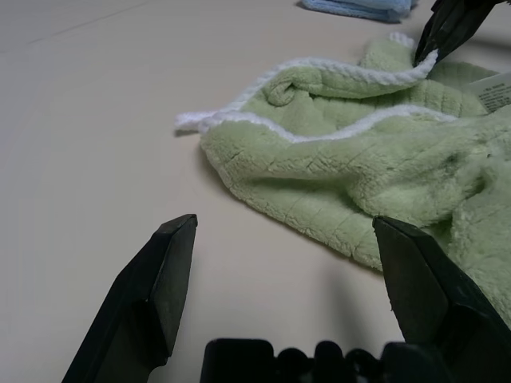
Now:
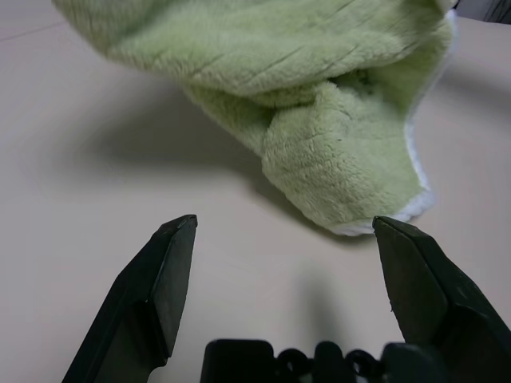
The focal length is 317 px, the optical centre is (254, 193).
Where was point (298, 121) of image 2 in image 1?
moved
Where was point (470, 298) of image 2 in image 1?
on the gripper
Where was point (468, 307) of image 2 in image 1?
on the gripper
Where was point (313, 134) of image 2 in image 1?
moved
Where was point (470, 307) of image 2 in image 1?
on the gripper
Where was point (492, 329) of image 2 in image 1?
on the gripper
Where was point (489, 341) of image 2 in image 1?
on the gripper
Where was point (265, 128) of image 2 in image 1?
moved
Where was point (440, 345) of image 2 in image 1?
on the gripper
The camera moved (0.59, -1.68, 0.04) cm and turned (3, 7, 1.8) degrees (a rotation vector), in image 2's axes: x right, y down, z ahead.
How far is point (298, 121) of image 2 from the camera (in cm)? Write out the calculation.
In image 1: it moved, so can't triangulate
Depth ≈ 17.5 cm
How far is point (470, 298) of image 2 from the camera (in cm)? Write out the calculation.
In image 1: it moves with the camera, so can't triangulate
Depth ≈ 7.2 cm
